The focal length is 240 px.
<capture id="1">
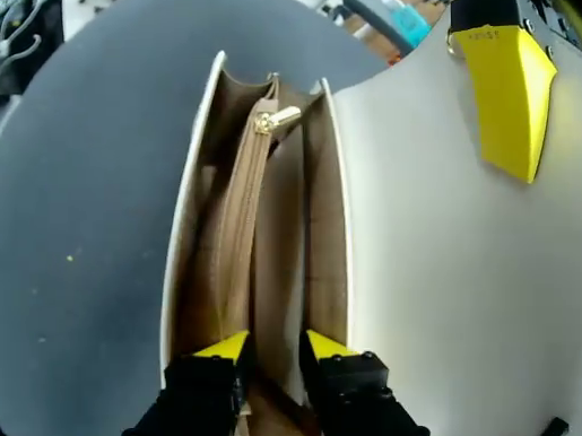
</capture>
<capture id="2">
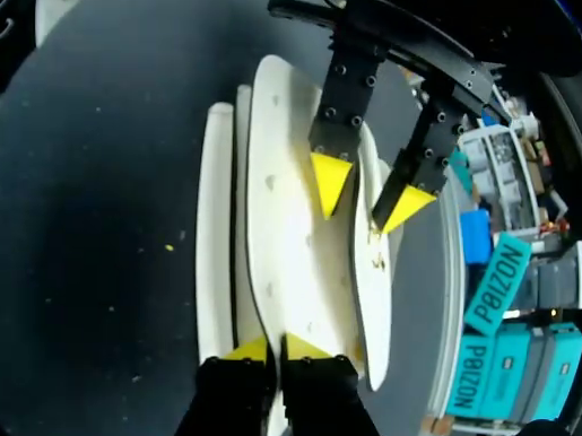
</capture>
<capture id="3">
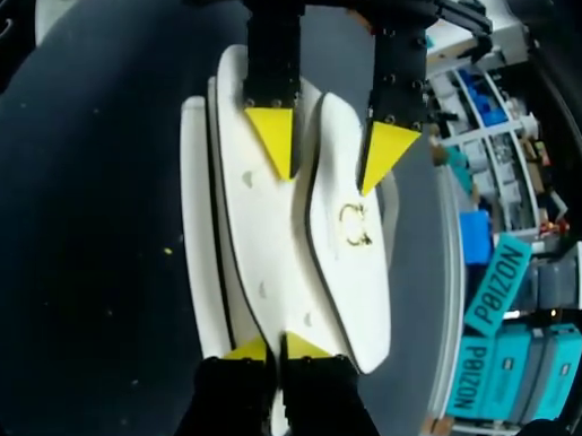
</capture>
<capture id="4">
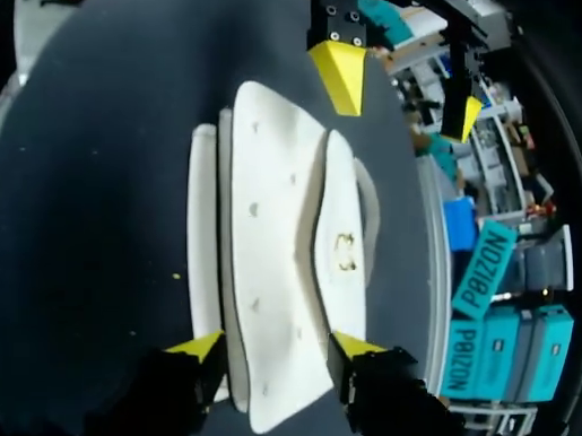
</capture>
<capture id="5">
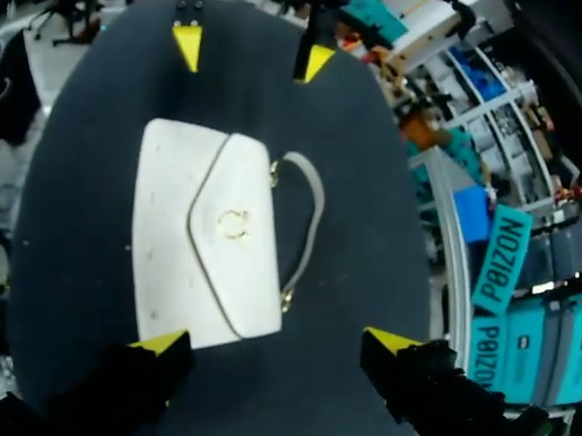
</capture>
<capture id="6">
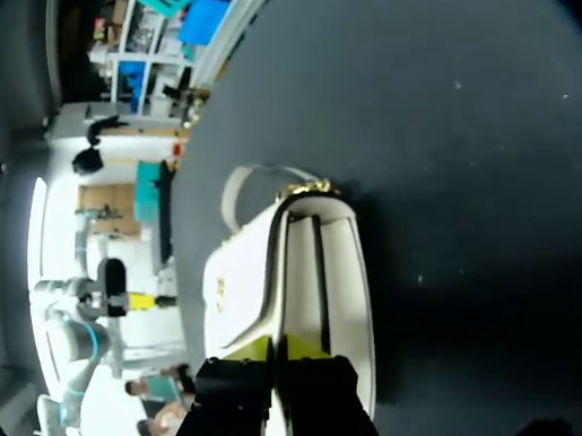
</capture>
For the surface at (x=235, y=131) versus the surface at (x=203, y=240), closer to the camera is the surface at (x=235, y=131).
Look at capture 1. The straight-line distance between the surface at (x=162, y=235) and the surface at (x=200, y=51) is 228mm.
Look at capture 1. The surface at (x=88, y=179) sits 143mm from the camera.
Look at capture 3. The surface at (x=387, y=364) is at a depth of 238mm.
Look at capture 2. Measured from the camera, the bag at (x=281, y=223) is 117mm away.
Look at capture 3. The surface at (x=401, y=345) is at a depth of 268mm.
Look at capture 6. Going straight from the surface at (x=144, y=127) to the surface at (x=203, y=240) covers 3430mm.
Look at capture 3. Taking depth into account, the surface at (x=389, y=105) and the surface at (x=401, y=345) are 302mm apart.
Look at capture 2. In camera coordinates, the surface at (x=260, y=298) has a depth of 99mm.
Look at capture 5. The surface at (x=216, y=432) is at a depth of 173mm.
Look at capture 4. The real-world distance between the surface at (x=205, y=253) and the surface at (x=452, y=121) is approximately 195mm.
